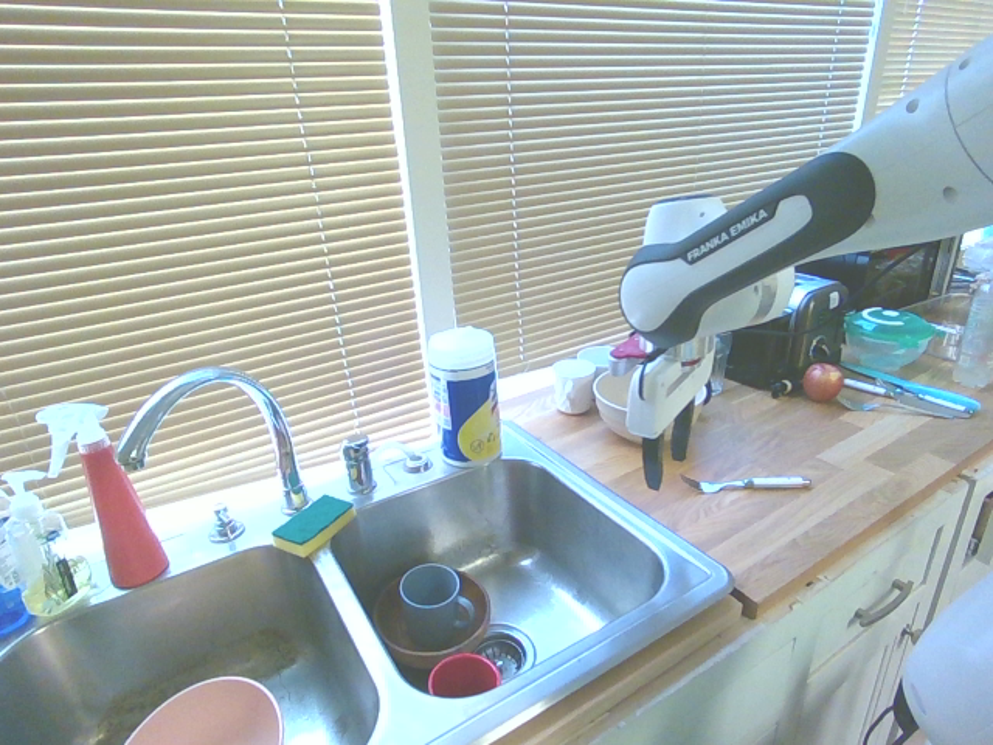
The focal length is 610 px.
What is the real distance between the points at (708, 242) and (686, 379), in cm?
27.2
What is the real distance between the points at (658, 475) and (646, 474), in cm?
1.7
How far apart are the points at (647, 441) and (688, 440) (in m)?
0.112
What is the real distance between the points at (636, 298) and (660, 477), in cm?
27.6
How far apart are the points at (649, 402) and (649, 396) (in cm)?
0.7
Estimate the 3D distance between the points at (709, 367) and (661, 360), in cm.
14.3
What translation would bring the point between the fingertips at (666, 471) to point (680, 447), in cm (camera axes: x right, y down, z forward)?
2.5, -2.8, 2.2
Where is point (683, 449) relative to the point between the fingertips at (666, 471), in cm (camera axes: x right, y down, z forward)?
2.9, -2.6, 2.0
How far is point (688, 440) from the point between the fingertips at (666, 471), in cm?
5.4
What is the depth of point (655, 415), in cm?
67.9
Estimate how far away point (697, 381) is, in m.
0.782
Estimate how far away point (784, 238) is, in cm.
45.2
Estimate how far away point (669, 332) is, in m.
0.565
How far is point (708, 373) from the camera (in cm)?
81.3
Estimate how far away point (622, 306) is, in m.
0.599
